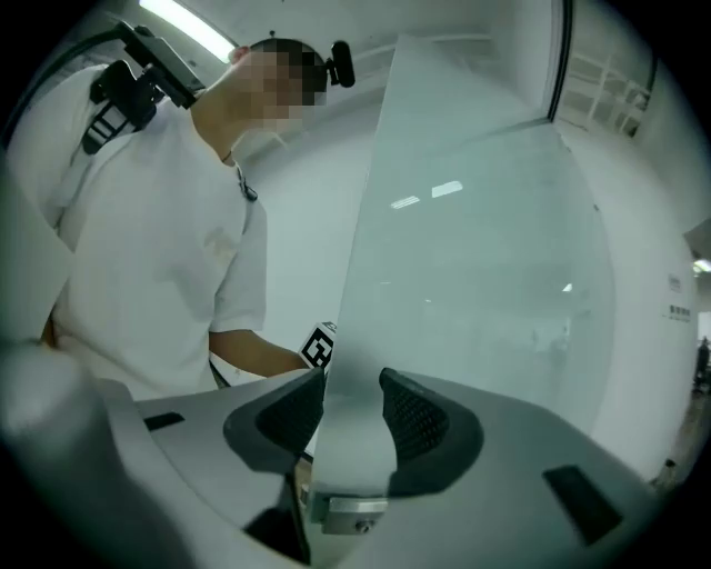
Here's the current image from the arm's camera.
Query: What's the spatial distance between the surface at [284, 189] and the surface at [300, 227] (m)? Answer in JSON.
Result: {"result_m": 0.65}
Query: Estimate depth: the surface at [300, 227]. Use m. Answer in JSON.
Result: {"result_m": 1.39}
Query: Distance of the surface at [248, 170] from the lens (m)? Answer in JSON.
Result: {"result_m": 2.16}
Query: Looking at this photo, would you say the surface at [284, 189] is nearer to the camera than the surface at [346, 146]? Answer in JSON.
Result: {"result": false}
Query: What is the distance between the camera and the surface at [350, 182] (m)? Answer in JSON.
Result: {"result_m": 1.27}
